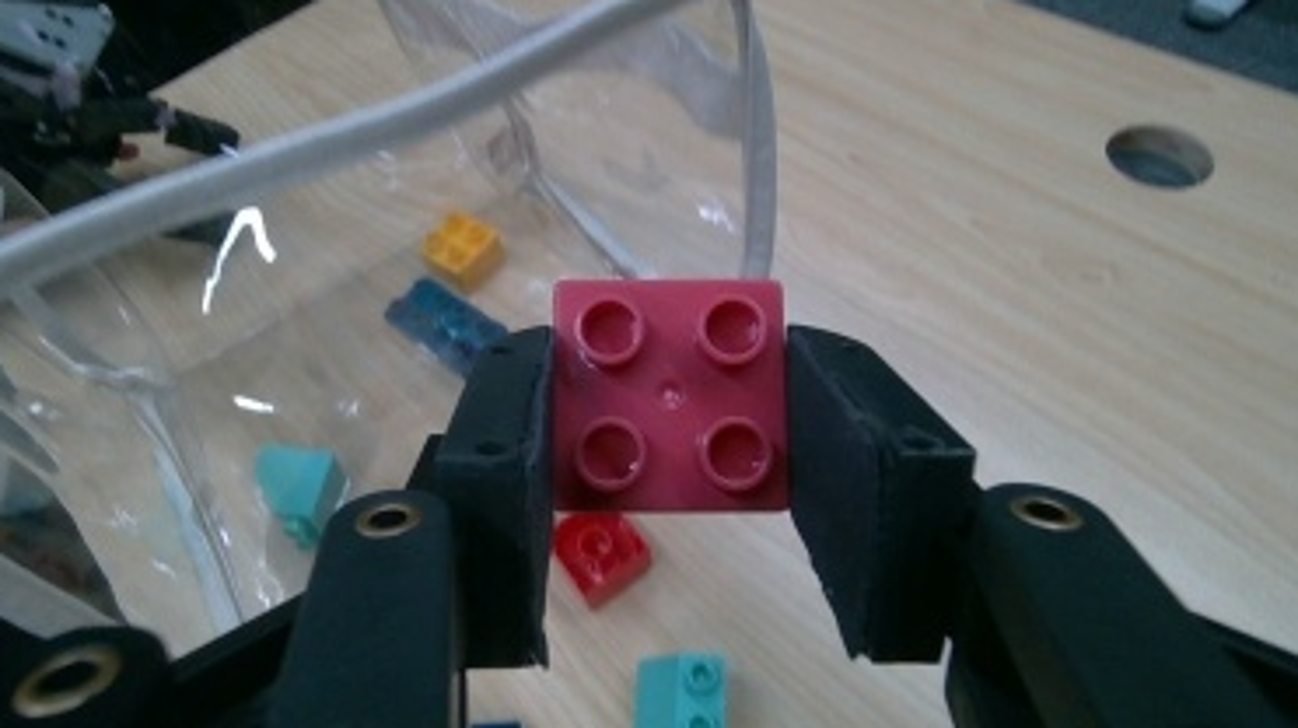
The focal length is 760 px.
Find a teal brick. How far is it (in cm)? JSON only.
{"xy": [299, 474], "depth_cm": 31.4}
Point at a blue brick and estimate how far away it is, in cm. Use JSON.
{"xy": [432, 316], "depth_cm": 38.2}
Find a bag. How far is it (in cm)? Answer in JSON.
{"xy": [113, 467], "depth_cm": 36.7}
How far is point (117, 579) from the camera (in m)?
0.333
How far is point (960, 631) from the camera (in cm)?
7.4
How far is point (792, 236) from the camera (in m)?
0.399
